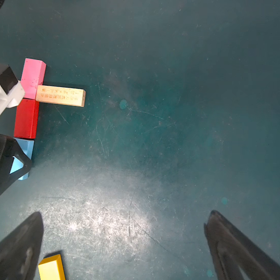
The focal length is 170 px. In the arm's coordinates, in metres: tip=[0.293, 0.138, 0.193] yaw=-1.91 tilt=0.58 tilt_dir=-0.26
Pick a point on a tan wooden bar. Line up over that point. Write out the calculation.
Tan wooden bar: pixel (61, 96)
Going straight down, the gripper lands at: (126, 173)
Error right in the picture ≈ -0.105 m
Error up in the picture ≈ 0.115 m
Picture right, in the arm's axes = (cos(yaw), sin(yaw)) = (cos(-1.91), sin(-1.91)) = (-0.333, -0.943)
Picture up, in the arm's axes = (-sin(yaw), cos(yaw)) = (0.943, -0.333)
Move = error right × picture right + error up × picture up = -0.105 × (-0.333, -0.943) + 0.115 × (0.943, -0.333) = (0.143, 0.061) m
New position = tip + move = (0.293, 0.138) + (0.143, 0.061) = (0.436, 0.199) m
Length of the move = √(0.143² + 0.061²) = 0.155 m
Already lined up (within 0.02 m)? 0.155 ≥ 0.02, so no
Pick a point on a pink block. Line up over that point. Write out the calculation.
Pink block: pixel (32, 78)
Going straight down, the gripper lands at: (126, 173)
Error right in the picture ≈ -0.154 m
Error up in the picture ≈ 0.142 m
Picture right, in the arm's axes = (cos(yaw), sin(yaw)) = (cos(-1.91), sin(-1.91)) = (-0.333, -0.943)
Picture up, in the arm's axes = (-sin(yaw), cos(yaw)) = (0.943, -0.333)
Move = error right × picture right + error up × picture up = -0.154 × (-0.333, -0.943) + 0.142 × (0.943, -0.333) = (0.185, 0.098) m
New position = tip + move = (0.293, 0.138) + (0.185, 0.098) = (0.478, 0.236) m
Length of the move = √(0.185² + 0.098²) = 0.209 m
Already lined up (within 0.02 m)? 0.209 ≥ 0.02, so no
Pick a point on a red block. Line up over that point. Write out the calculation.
Red block: pixel (26, 118)
Going straight down, the gripper lands at: (126, 173)
Error right in the picture ≈ -0.162 m
Error up in the picture ≈ 0.082 m
Picture right, in the arm's axes = (cos(yaw), sin(yaw)) = (cos(-1.91), sin(-1.91)) = (-0.333, -0.943)
Picture up, in the arm's axes = (-sin(yaw), cos(yaw)) = (0.943, -0.333)
Move = error right × picture right + error up × picture up = -0.162 × (-0.333, -0.943) + 0.082 × (0.943, -0.333) = (0.131, 0.125) m
New position = tip + move = (0.293, 0.138) + (0.131, 0.125) = (0.424, 0.263) m
Length of the move = √(0.131² + 0.125²) = 0.181 m
Already lined up (within 0.02 m)? 0.181 ≥ 0.02, so no
